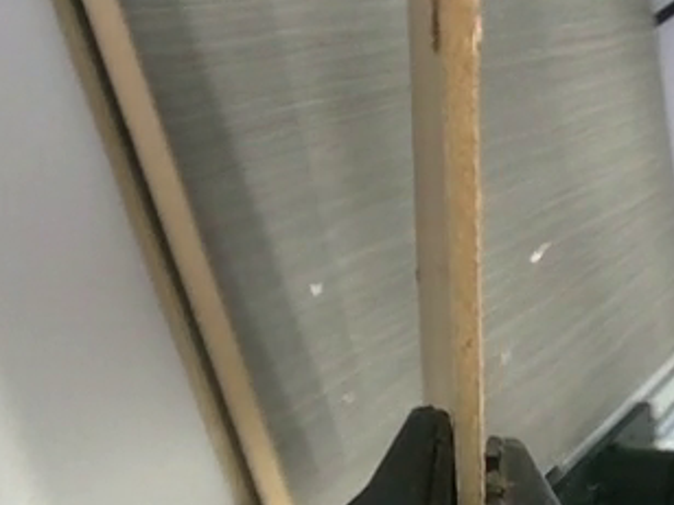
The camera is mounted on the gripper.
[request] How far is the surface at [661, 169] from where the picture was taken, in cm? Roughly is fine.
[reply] 85 cm.
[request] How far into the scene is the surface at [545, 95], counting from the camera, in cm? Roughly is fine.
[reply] 69 cm.
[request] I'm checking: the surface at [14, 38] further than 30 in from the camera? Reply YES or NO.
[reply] NO.
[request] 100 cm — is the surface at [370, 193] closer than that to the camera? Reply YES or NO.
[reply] YES.
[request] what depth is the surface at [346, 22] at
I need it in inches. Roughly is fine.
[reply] 21 in.
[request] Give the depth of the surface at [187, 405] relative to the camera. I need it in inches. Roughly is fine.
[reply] 16 in.
